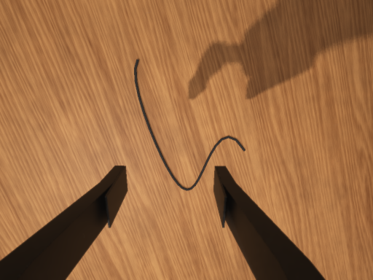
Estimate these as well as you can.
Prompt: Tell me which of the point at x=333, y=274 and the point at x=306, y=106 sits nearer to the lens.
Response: point at x=306, y=106

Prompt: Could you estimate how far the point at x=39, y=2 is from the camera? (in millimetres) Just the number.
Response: 274

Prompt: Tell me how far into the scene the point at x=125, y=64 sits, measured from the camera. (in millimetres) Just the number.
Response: 294

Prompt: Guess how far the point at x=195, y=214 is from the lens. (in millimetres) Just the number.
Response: 346

